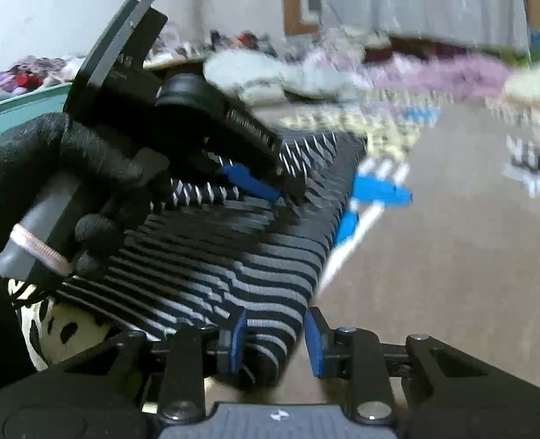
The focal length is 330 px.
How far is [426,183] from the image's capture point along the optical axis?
0.34 m

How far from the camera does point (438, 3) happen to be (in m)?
1.25

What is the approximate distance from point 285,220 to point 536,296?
19.8cm

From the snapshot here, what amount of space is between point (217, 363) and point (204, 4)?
8.670ft

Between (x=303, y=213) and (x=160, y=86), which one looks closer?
(x=160, y=86)

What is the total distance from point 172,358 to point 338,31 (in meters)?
1.79

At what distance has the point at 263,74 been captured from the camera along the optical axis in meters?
0.93

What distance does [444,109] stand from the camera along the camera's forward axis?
2.701ft

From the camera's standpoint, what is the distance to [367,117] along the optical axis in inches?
27.68

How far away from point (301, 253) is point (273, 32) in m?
2.12

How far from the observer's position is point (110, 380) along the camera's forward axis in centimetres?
5.9

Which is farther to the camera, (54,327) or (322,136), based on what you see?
(322,136)

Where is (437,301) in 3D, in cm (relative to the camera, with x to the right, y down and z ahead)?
(10.3, 5.0, 18.2)

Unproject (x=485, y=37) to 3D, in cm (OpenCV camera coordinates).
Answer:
(105.0, -91.8, 119.4)

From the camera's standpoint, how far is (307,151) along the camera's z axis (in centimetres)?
38.4

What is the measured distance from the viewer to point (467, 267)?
20.7 centimetres

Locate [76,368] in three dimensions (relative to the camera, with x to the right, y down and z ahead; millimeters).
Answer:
(-47, 35, 64)

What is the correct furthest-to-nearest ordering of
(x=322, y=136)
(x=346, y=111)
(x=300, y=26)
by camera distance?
(x=300, y=26) → (x=346, y=111) → (x=322, y=136)

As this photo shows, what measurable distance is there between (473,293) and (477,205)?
0.15 m

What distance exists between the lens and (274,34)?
1935mm

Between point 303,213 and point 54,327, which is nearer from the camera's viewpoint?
point 54,327

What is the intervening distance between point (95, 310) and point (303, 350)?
13.4 cm

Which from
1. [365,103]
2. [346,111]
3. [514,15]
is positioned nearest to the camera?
[346,111]
